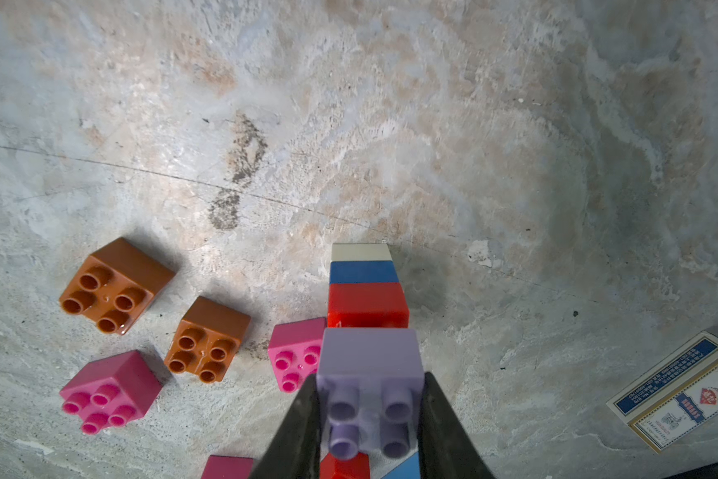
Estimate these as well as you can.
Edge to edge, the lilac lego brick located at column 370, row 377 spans 30 millimetres.
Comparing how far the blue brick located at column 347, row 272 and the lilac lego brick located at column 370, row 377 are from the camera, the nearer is the lilac lego brick.
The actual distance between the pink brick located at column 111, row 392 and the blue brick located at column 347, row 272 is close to 146 millimetres.
